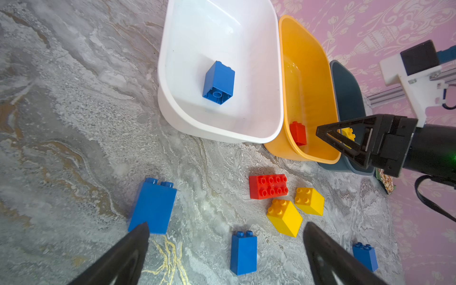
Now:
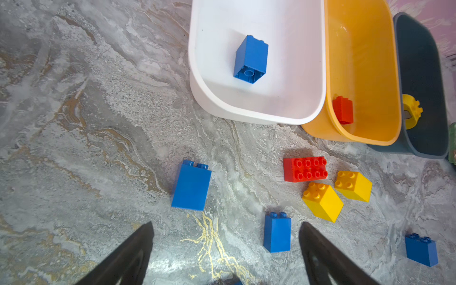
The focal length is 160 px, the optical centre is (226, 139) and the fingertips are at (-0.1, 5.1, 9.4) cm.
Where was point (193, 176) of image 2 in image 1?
[156, 196]
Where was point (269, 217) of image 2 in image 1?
[235, 237]
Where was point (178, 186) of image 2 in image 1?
[138, 207]
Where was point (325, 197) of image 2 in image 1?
[287, 213]
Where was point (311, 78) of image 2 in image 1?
[271, 103]
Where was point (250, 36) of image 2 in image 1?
[218, 62]
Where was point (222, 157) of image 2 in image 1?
[189, 175]
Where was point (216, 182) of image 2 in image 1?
[181, 202]
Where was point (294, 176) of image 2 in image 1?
[259, 193]
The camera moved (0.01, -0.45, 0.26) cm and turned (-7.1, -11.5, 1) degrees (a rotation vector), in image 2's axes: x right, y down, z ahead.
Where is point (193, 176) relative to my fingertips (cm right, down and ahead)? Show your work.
In image 1: (156, 196)
Lens distortion: small
Corrected for the turn = (156, 196) rotated by (7.1, 11.5, -1) degrees = (194, 173)
Shift in y = 173 - 176 = -3 px, too small to triangulate
Depth ≈ 16.0 cm
Right of the camera ≈ -3.2 cm
Down from the camera ≈ 3.5 cm
From the fingertips = (right, down, depth) - fingertips = (-3.2, 3.5, 16.0) - (-0.1, 5.1, 9.4) = (-3.1, -1.6, 6.6) cm
Between the fingers? no
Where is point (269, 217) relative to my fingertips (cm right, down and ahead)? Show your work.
In image 1: (235, 237)
Lens distortion: small
Corrected for the turn = (235, 237) rotated by (7.1, 11.5, -1) degrees = (268, 214)
Shift in y = 214 - 217 = -3 px, too small to triangulate
Depth ≈ 21.2 cm
Right of the camera ≈ 5.7 cm
Down from the camera ≈ 9.7 cm
From the fingertips = (right, down, depth) - fingertips = (5.7, 9.7, 21.2) - (-0.1, 5.1, 9.4) = (5.8, 4.6, 11.8) cm
Between the fingers? no
